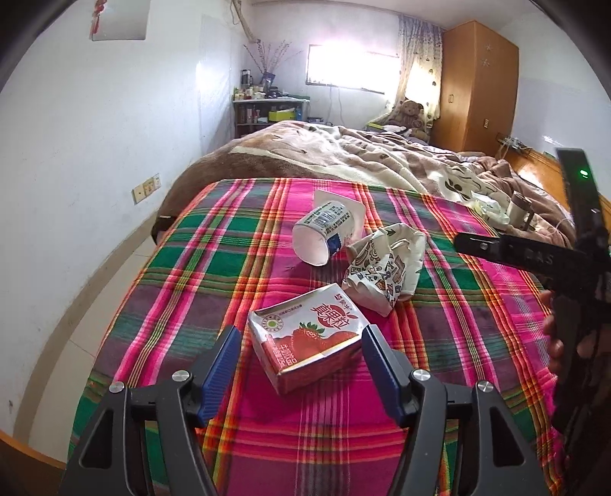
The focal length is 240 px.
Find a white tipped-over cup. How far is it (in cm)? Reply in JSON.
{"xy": [321, 233], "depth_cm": 20.1}
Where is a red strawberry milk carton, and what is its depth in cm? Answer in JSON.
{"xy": [304, 338], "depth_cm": 13.8}
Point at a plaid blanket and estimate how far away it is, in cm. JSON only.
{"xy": [469, 324], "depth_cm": 18.7}
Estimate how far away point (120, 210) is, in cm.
89.0
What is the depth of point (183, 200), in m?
0.52
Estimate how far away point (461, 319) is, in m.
0.19
